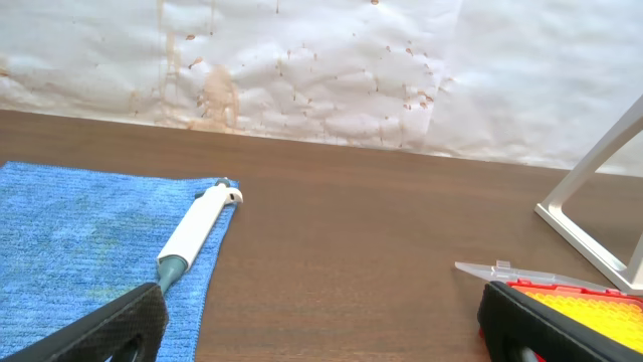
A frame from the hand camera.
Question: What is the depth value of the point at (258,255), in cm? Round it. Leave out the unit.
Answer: 34

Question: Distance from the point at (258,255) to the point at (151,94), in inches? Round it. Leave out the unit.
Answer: 16

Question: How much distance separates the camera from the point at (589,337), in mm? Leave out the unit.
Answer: 62

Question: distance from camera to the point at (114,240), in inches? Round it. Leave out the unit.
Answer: 13

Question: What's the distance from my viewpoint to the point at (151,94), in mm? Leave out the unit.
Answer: 569

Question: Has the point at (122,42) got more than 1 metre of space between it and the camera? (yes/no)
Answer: no

